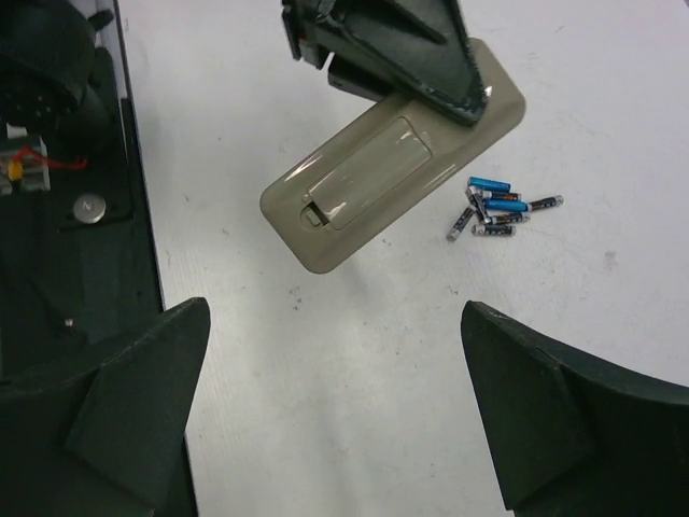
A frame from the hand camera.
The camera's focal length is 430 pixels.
lens-to-surface at <572, 239> distance (inches): 17.1
depth reading for the surface at <562, 307> (inches): 16.3
the surface at <88, 320> depth value (inches): 14.6
range the surface at <436, 23> to the surface at <88, 320> (inches): 14.2
d(the surface at <47, 405>, the surface at <572, 239>) (inches): 18.4
less depth (the surface at <436, 23> vs the surface at <47, 405>): surface at <47, 405>
depth of the surface at <634, 47> (inches): 20.4
